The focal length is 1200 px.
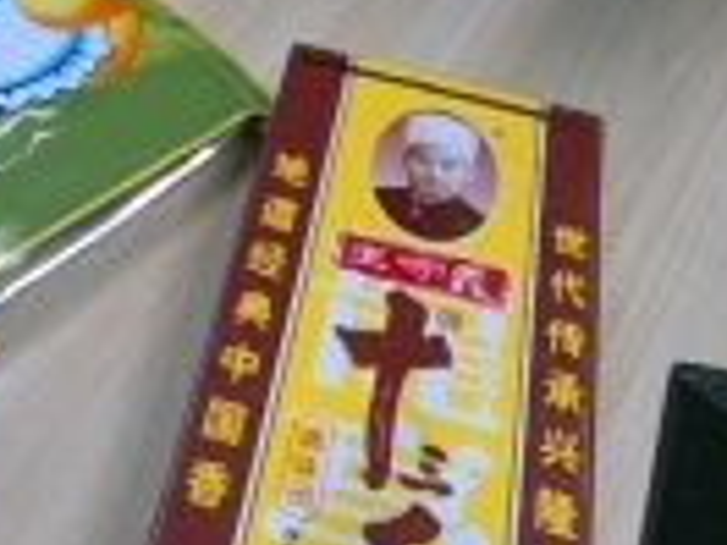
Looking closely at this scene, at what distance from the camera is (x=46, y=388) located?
7.57 inches

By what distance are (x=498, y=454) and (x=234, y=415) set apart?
0.038m

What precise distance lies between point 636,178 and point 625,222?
1.4cm

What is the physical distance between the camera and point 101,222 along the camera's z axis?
217 millimetres

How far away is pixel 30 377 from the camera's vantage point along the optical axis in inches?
7.59

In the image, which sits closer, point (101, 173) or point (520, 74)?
point (101, 173)

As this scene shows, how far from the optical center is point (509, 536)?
167mm

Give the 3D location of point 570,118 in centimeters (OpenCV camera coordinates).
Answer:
(3.6, -2.8, 23.1)

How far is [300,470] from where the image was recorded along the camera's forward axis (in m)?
0.165

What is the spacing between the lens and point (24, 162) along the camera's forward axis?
199 mm

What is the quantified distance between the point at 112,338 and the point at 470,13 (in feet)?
0.427

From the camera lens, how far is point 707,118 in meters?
0.284

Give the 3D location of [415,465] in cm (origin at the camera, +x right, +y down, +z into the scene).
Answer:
(0.7, 2.7, 17.1)

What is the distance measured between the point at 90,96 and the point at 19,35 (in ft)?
0.060

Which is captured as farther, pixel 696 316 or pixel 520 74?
pixel 520 74

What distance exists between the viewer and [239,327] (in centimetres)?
17.9

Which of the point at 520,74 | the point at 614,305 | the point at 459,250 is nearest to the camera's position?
the point at 459,250

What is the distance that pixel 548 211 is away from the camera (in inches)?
8.39

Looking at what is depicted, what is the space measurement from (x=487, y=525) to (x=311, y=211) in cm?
6.0

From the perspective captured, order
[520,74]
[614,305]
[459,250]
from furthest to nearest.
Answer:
[520,74], [614,305], [459,250]

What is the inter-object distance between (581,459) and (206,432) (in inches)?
2.13

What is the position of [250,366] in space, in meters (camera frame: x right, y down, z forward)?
(-0.017, 0.014, 0.175)

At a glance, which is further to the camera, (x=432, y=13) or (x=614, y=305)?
(x=432, y=13)
